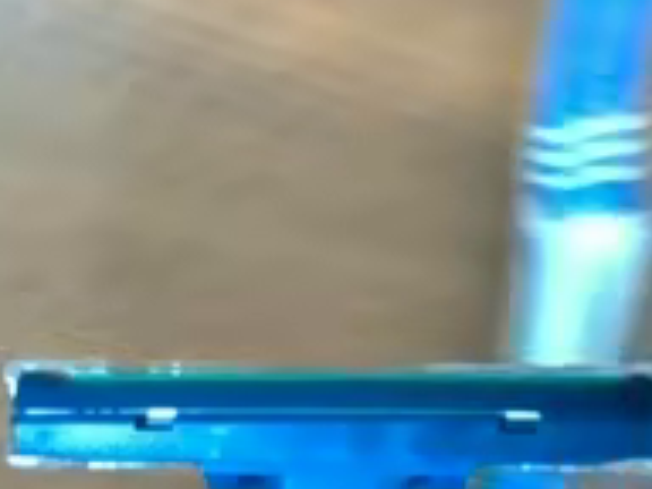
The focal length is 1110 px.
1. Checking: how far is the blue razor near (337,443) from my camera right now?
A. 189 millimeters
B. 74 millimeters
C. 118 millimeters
B
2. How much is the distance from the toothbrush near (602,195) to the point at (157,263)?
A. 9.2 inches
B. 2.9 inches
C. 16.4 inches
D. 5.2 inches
B
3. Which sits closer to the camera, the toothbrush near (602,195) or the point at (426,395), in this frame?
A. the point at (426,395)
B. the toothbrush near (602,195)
A
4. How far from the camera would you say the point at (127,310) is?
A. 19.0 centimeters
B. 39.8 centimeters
A
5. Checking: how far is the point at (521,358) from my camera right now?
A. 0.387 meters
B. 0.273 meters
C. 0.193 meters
C
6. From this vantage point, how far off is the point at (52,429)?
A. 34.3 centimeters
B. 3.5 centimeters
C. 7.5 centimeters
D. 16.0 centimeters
C
